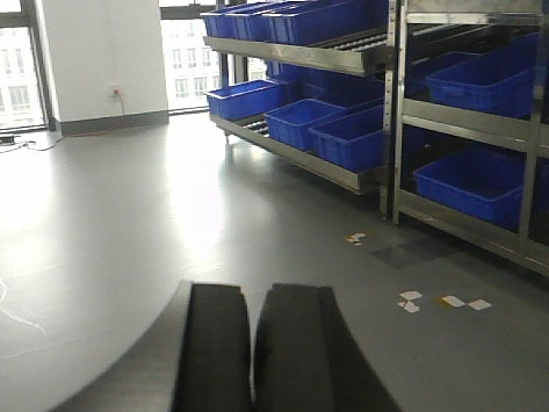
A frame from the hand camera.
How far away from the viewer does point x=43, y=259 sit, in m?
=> 2.28 m
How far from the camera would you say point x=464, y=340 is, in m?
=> 1.69 m
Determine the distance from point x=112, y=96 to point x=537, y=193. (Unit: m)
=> 3.47 m
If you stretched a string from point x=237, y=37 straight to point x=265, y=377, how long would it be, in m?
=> 3.64 m
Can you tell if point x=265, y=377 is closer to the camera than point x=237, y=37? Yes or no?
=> yes
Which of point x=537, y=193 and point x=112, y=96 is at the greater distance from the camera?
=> point x=112, y=96
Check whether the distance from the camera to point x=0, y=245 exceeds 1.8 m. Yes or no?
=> yes
